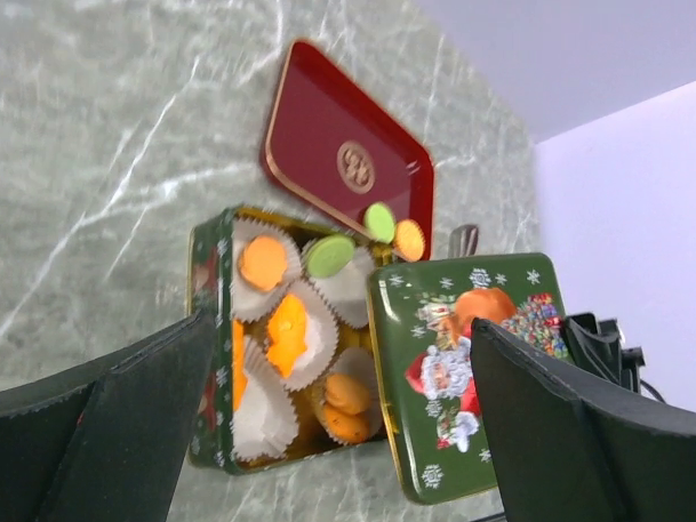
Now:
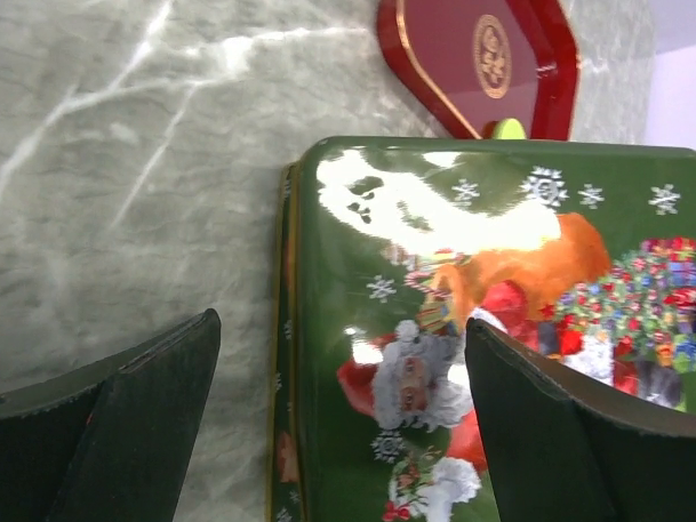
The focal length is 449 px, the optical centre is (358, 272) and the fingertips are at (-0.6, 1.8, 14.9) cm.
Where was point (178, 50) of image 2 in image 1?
[136, 191]
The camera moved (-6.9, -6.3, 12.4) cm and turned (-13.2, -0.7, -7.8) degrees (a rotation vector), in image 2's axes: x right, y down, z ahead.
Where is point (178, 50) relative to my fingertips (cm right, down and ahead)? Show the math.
In image 1: (136, 191)
Lens distortion: small, but there's too little parallax to triangulate reliably
Depth ≈ 15.5 cm
Right of the camera ≈ -6.3 cm
Down from the camera ≈ -7.8 cm
From the fingertips = (right, down, depth) - fingertips = (-6.3, -7.8, 15.5) - (-0.6, 1.8, 14.9) = (-5.7, -9.6, 0.6) cm
Is that point where the fingertips would close? no
